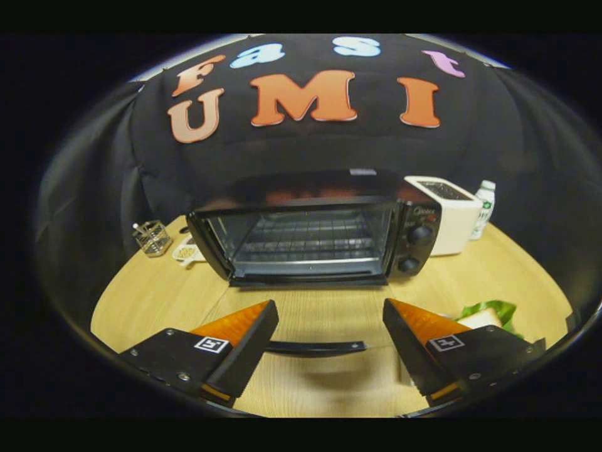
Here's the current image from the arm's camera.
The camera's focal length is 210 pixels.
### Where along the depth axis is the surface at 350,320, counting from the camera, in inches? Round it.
11 inches.

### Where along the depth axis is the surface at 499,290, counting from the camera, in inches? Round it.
9 inches.

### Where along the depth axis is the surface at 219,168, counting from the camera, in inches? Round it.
32 inches.

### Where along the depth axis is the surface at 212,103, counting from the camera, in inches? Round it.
25 inches.

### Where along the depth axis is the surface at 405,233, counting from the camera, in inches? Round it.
10 inches.

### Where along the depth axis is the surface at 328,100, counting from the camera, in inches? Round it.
23 inches.

